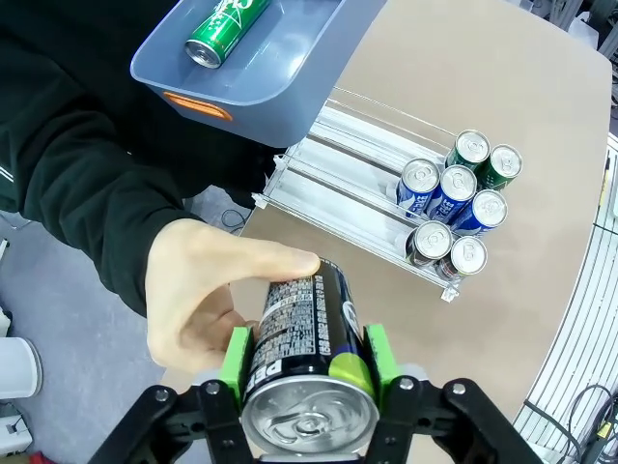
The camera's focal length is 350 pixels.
Input: How far back from the lens is the can at column 307, row 348?
A. 3.1 inches
B. 4.7 inches
Output: B. 4.7 inches
Input: Camera-to-pixel column 114, row 307 range?
A. 31.4 inches
B. 15.6 inches
C. 63.0 inches
Output: C. 63.0 inches
Input: From this vantage point, how far off is pixel column 303, row 362?
A. 4.4 inches
B. 8.1 inches
C. 2.4 inches
Output: A. 4.4 inches
Input: Nearer to camera: pixel column 140, row 252, or pixel column 277, row 272?
A. pixel column 277, row 272
B. pixel column 140, row 252
Output: A. pixel column 277, row 272
Input: I'd like the distance from the camera to pixel column 607, row 268.
A. 23.8 inches
B. 11.0 inches
C. 51.7 inches
Output: A. 23.8 inches
Input: What is the depth value of pixel column 275, row 341?
A. 3.3 inches
B. 5.0 inches
Output: B. 5.0 inches
